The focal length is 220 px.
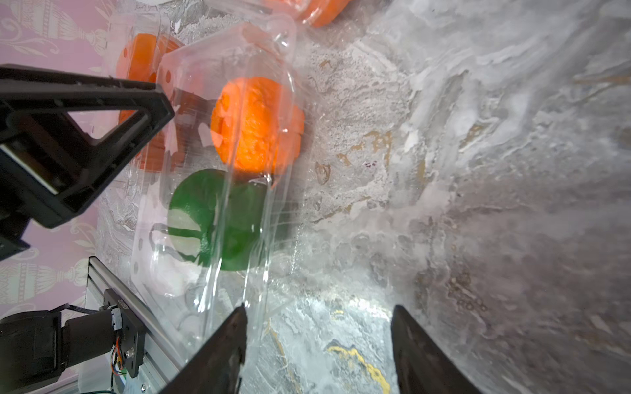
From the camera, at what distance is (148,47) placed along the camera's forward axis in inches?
8.06

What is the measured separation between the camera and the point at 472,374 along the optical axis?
0.338 ft

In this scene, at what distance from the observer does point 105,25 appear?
581mm

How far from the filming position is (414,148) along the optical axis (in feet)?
0.41

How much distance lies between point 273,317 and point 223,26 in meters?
0.29

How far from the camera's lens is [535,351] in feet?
0.30

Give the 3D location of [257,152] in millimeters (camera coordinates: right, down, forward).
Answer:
(-36, -24, 138)

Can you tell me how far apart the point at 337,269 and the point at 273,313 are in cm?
7.2

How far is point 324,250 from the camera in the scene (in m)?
0.15

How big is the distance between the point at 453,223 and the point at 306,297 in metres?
0.11

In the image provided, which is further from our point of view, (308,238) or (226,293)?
(226,293)

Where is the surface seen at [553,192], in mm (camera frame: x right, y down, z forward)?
(98, 0, 91)

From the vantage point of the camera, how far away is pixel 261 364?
18.4 centimetres

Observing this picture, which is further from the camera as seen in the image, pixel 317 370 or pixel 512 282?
pixel 317 370

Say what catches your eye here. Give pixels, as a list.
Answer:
- green orange [219, 219]

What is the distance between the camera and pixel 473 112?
10.9 centimetres

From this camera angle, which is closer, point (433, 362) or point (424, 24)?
point (433, 362)

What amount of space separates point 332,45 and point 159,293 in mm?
360
